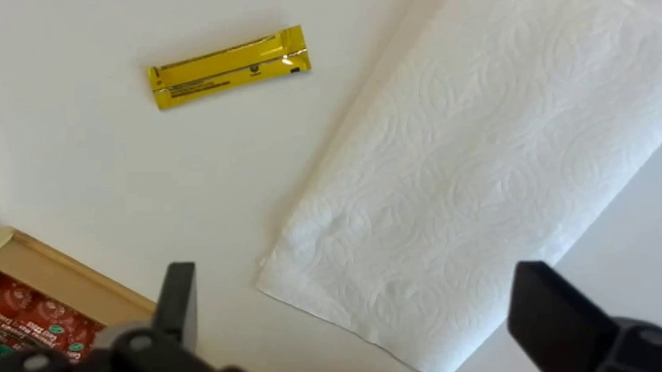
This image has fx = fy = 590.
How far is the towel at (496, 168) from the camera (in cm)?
40.0
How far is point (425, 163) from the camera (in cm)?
39.8
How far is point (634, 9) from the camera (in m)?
0.351
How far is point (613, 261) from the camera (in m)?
0.418
